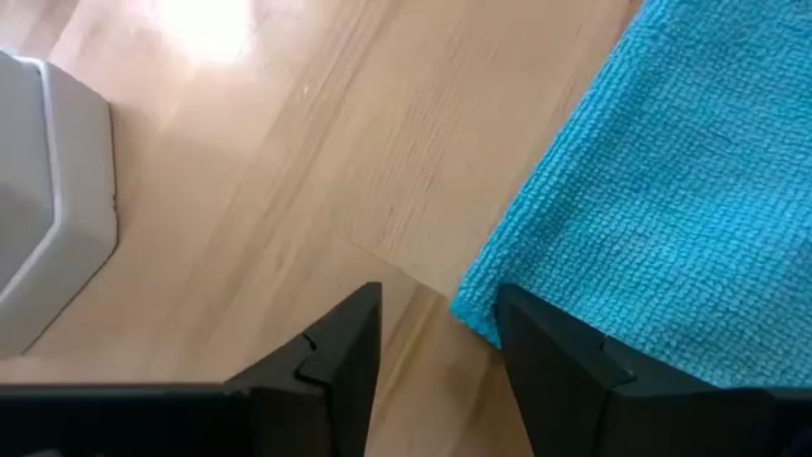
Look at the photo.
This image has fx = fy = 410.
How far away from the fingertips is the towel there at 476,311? 0.008m.
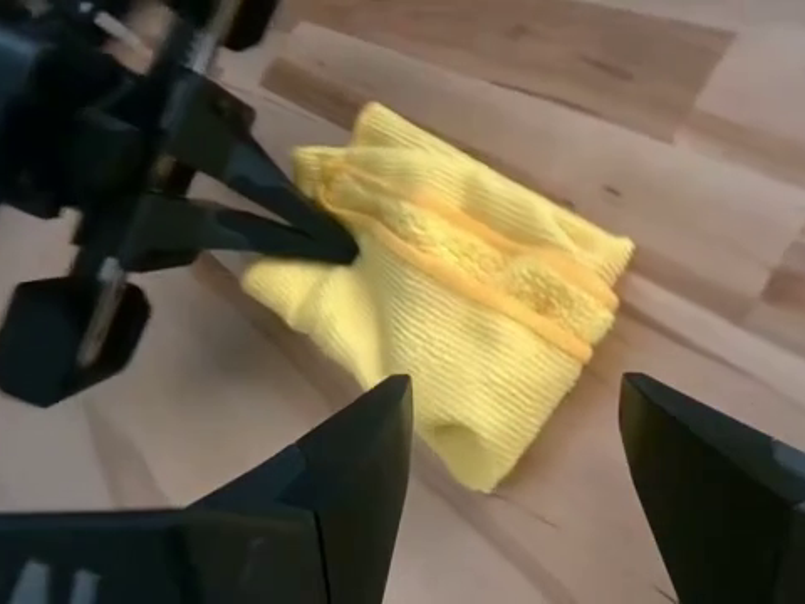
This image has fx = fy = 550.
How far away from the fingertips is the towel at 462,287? 0.078m.
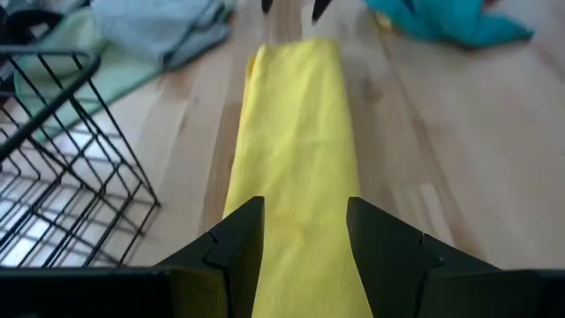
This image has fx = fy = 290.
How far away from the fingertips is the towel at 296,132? 0.115m.
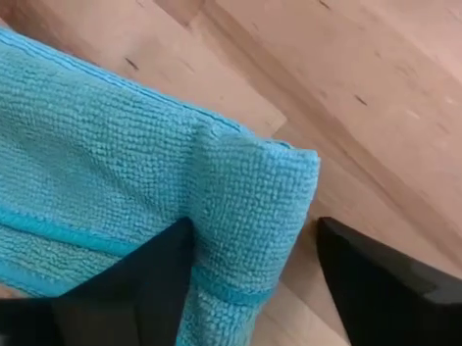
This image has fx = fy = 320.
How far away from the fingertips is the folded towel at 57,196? 0.073m.
